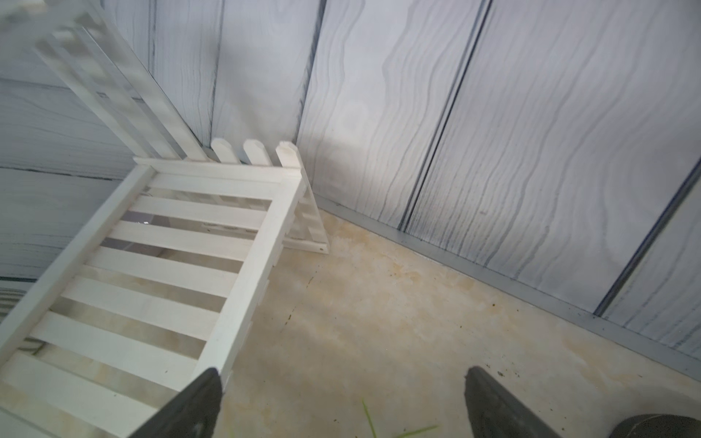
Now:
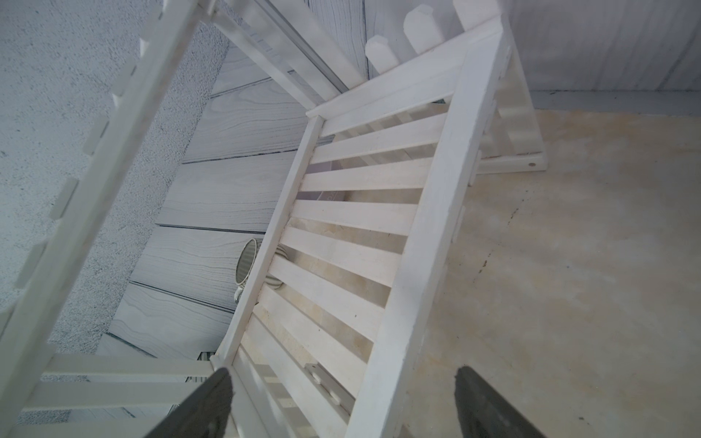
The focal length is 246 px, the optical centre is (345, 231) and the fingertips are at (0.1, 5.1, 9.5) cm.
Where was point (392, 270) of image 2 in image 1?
[209, 326]
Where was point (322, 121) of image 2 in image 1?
[153, 172]
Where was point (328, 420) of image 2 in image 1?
out of view
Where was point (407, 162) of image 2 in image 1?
[236, 239]
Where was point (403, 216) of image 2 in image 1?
[225, 282]
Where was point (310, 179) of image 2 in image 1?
[126, 227]
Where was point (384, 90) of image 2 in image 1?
[223, 174]
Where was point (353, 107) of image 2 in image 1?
[192, 174]
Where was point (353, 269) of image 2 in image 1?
[168, 325]
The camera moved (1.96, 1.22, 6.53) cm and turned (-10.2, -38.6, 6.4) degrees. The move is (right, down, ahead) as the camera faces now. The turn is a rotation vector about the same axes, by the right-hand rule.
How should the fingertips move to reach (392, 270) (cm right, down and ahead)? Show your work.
Match in image 1: (209, 326)
Lens distortion: small
With the camera's turn undone = (209, 326) rotated by (10.2, 38.6, -6.4) degrees = (396, 274)
Shift in x = 396 - 392 = 4 px, too small to triangulate
Depth ~ 14.8 cm
Right of the camera = (x - centre x) * depth / focal length = (392 - 345) * 14.8 / 246 = 2.8 cm
Down from the camera = (y - centre y) * depth / focal length = (270 - 231) * 14.8 / 246 = 2.3 cm
From the fingertips = (right, down, depth) - fingertips = (2.8, 2.3, 14.8) - (0.1, 5.1, 9.5) = (2.7, -2.8, 5.3) cm
Between the fingers? no
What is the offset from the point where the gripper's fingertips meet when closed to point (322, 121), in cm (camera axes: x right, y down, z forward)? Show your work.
Match in image 1: (153, 172)
Lens distortion: small, but non-square pixels can throw off triangulation
Depth ~ 25.7 cm
Right of the camera ~ -2.4 cm
Down from the camera ~ -10.7 cm
From the fingertips = (right, down, depth) - fingertips = (-2.4, -10.7, 25.7) - (0.1, 5.1, 9.5) = (-2.5, -15.8, 16.2) cm
Between the fingers? no
